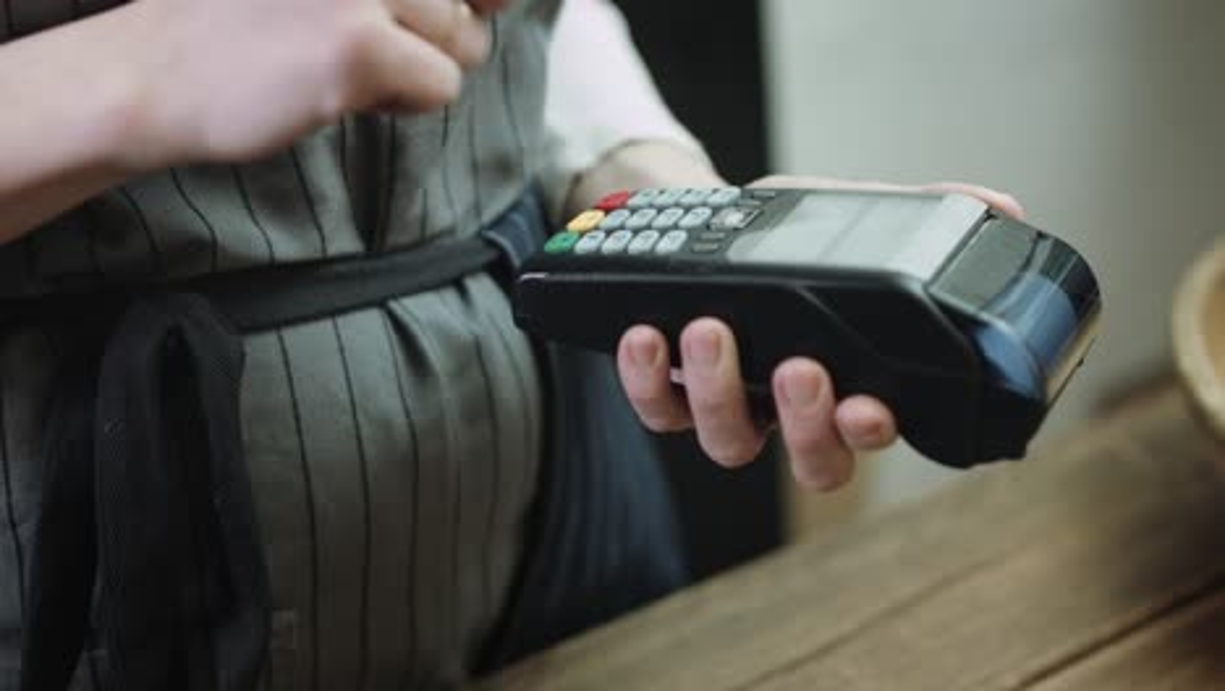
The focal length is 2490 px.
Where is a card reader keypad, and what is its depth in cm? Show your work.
Position in the image: (660, 223)
Endpoints: (550, 239), (773, 197)
Size in pixels = √((773 - 550)² + (239 - 197)²) = 227 px
True size ≈ 7.2 cm
Depth = focal length × true size / size in pixels = 2490 × 7.2 / 227 = 79.0 cm
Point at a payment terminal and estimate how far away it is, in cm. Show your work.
Position in the image: (838, 299)
Endpoints: (545, 247), (1090, 341)
Size in pixels = √((1090 - 545)² + (341 - 247)²) = 553 px
True size ≈ 16.5 cm
Depth = focal length × true size / size in pixels = 2490 × 16.5 / 553 = 74.3 cm
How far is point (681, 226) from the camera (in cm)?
78.9
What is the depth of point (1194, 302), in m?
1.017
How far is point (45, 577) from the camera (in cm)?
80.1
